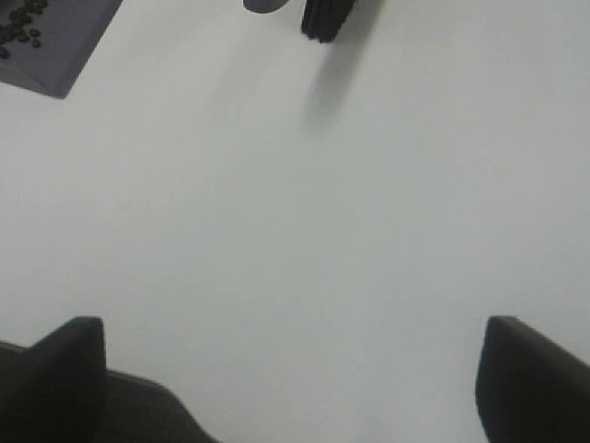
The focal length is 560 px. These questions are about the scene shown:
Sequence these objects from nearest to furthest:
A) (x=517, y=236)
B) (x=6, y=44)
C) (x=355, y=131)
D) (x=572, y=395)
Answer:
(x=572, y=395)
(x=517, y=236)
(x=355, y=131)
(x=6, y=44)

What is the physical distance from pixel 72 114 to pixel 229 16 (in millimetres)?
179

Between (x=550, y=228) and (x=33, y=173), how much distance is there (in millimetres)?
397

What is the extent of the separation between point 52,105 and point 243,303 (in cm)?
25.2

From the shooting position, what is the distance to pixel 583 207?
429mm

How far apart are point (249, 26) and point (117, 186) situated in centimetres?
21.2

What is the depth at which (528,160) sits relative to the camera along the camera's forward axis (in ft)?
1.486

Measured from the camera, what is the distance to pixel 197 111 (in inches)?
18.94

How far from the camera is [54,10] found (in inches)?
21.58

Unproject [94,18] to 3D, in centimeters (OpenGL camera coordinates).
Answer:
(-19.4, 19.5, -54.2)

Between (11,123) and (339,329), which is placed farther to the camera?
(11,123)

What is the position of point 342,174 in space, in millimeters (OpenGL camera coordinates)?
(38, 38, -445)

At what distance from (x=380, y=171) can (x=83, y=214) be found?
23.0 cm

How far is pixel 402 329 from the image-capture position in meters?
0.377

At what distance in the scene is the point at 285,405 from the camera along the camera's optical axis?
352mm

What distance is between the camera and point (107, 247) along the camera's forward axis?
410 millimetres

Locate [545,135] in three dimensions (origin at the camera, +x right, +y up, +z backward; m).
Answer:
(0.206, 0.071, -0.466)

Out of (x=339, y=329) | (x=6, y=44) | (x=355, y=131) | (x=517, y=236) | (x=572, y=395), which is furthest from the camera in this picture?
(x=6, y=44)

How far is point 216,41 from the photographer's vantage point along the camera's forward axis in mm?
528

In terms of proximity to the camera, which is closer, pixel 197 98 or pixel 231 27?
pixel 197 98

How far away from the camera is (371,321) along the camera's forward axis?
38.0 cm

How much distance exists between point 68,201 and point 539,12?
1.528ft

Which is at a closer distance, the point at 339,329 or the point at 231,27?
the point at 339,329
